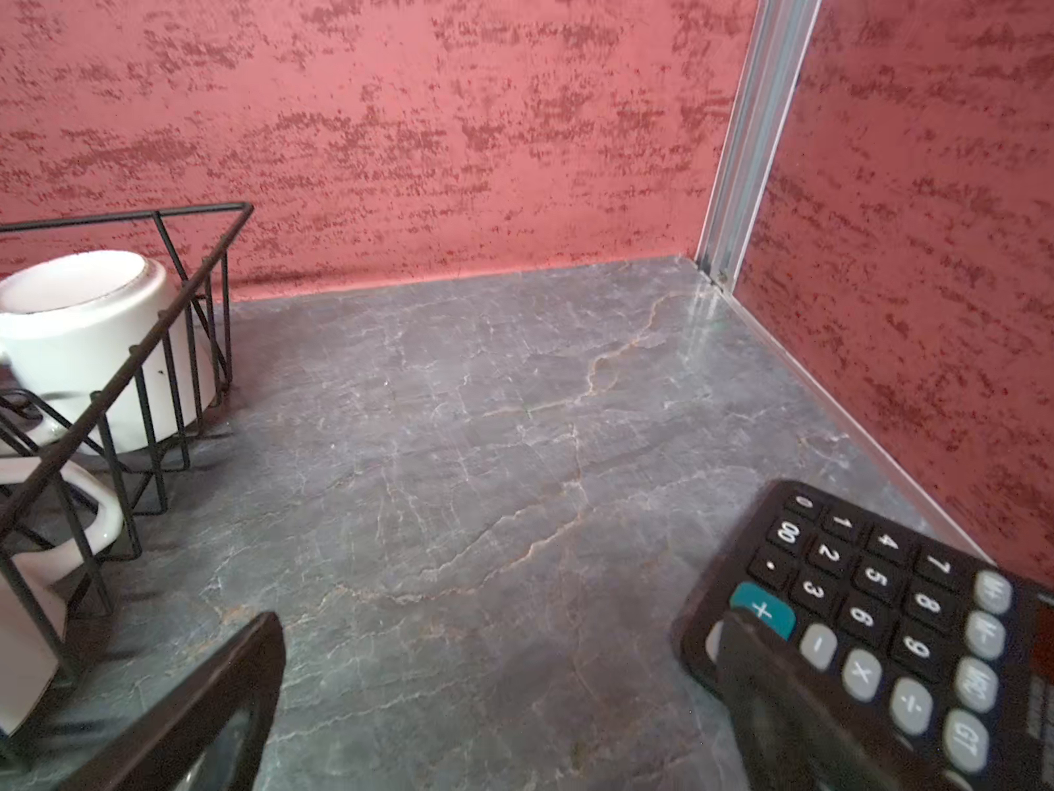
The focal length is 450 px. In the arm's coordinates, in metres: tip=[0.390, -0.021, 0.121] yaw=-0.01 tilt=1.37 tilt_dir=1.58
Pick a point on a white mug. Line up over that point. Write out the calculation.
White mug: pixel (60, 320)
Where the gripper would land: (511, 783)
Gap right in the picture ≈ -0.202 m
Gap up in the picture ≈ 0.141 m
Picture right, in the arm's axes = (cos(yaw), sin(yaw)) = (cos(-0.01), sin(-0.01)) = (1.000, -0.010)
Picture up, in the arm's axes = (-sin(yaw), cos(yaw)) = (0.010, 1.000)
Move = gap right · picture right + gap up · picture up = -0.202 · (1.000, -0.010) + 0.141 · (0.010, 1.000) = (-0.201, 0.143) m
New position = tip + move = (0.390, -0.021) + (-0.201, 0.143) = (0.189, 0.122) m
Distance to move = √((-0.201)² + 0.143²) = 0.247 m
Lined up before the move (within 0.02 m)? 0.247 ≥ 0.02, so no
